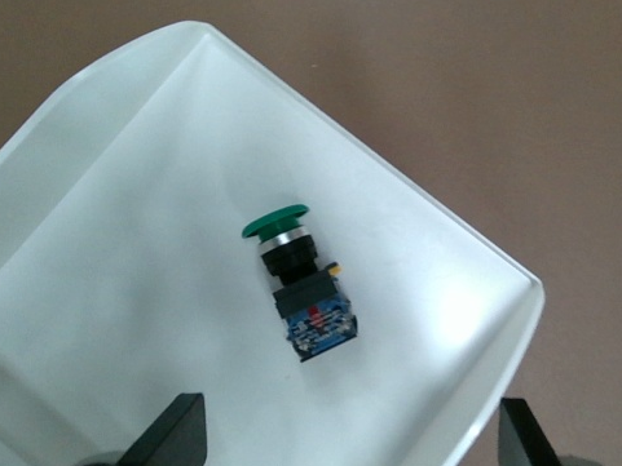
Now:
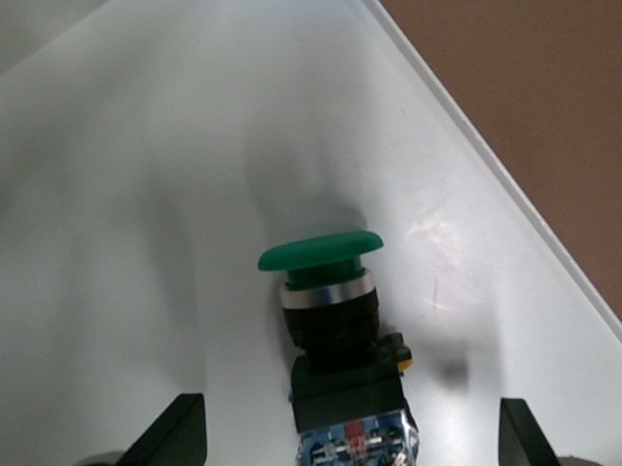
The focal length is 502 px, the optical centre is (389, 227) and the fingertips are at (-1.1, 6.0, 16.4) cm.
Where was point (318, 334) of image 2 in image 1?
[280, 263]
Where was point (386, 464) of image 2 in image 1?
[335, 327]
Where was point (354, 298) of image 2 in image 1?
[296, 239]
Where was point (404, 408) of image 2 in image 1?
[339, 293]
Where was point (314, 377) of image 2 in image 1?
[284, 287]
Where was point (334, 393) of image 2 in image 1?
[297, 293]
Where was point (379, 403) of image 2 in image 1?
[324, 293]
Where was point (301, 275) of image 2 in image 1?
[265, 234]
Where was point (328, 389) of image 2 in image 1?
[293, 291]
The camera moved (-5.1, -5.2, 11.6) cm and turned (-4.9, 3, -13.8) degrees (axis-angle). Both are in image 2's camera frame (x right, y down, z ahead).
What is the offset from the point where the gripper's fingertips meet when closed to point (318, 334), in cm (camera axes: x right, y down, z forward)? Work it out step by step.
Match in image 1: (280, 263)
Lens distortion: small
With the camera's turn undone = (280, 263) rotated by (4.9, -3, 13.8) degrees = (252, 190)
Parallax in y = 190 - 334 = -144 px
Pixels from centre = 190 - 227 = -37 px
Depth = (focal length * move down - pixels from centre * move ahead) / parallax = (502 * (-5.2) - (-37) * 11.6) / (-144) = (-2610.4 - (-429.2)) / (-144) = -2181.2 / (-144) = 15.1 cm
Right of the camera = (x - centre x) * depth / focal length = (318 - 389) * 15.1 / 502 = -2.1 cm
Down from the camera = (y - centre y) * depth / focal length = (334 - 227) * 15.1 / 502 = 3.2 cm
From the fingertips = (right, down, depth) - fingertips = (-2.1, 3.2, 15.1) - (-1.1, 6.0, 16.4) = (-1.0, -2.8, -1.3) cm
Between the fingers? no
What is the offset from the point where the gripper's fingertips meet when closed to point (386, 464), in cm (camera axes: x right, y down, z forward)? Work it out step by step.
Match in image 1: (335, 327)
Lens distortion: small
With the camera's turn undone = (335, 327) rotated by (4.9, -3, 13.8) degrees = (292, 265)
Parallax in y = 265 - 464 = -199 px
Pixels from centre = 265 - 227 = 38 px
Depth = (focal length * move down - pixels from centre * move ahead) / parallax = (502 * (-5.2) - 38 * 11.6) / (-199) = (-2610.4 - 440.8) / (-199) = -3051.2 / (-199) = 15.3 cm
Right of the camera = (x - centre x) * depth / focal length = (386 - 389) * 15.3 / 502 = -0.1 cm
Down from the camera = (y - centre y) * depth / focal length = (464 - 227) * 15.3 / 502 = 7.2 cm
From the fingertips = (right, down, depth) - fingertips = (-0.1, 7.2, 15.3) - (-1.1, 6.0, 16.4) = (1.0, 1.2, -1.1) cm
Between the fingers? maybe
